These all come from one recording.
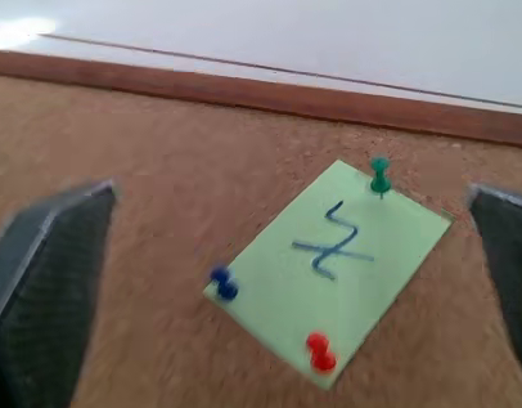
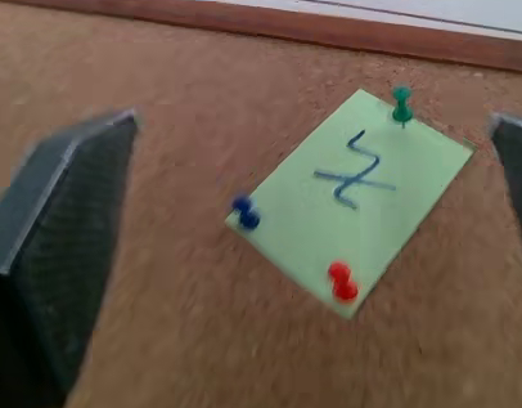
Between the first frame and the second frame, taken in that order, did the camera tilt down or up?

Down

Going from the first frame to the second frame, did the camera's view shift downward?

Yes

